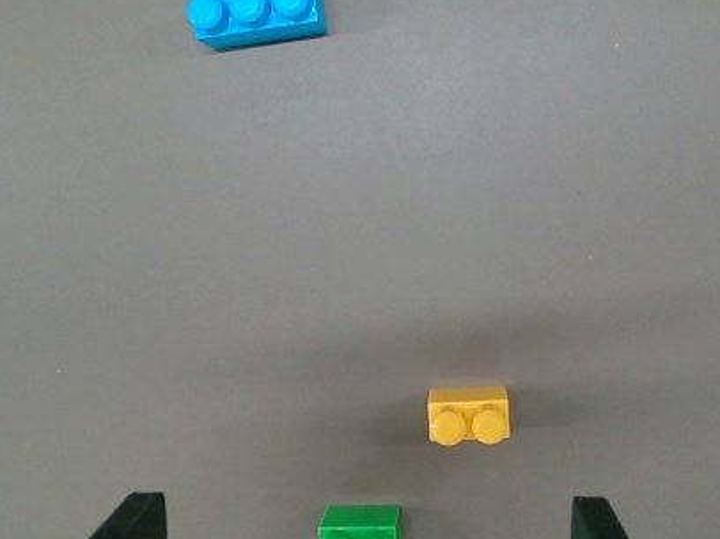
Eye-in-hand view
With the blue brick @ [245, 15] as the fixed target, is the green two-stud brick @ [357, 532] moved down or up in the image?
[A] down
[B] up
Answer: [B] up
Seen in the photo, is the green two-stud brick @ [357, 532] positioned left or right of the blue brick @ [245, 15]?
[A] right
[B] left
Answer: [A] right
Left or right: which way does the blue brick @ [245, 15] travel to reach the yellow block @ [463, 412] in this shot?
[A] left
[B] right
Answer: [B] right
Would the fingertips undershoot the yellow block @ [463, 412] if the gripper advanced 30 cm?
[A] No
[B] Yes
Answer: [B] Yes
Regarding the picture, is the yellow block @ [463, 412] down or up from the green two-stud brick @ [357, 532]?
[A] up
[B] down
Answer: [A] up
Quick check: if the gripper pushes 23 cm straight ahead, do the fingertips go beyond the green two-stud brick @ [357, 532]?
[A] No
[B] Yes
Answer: [A] No
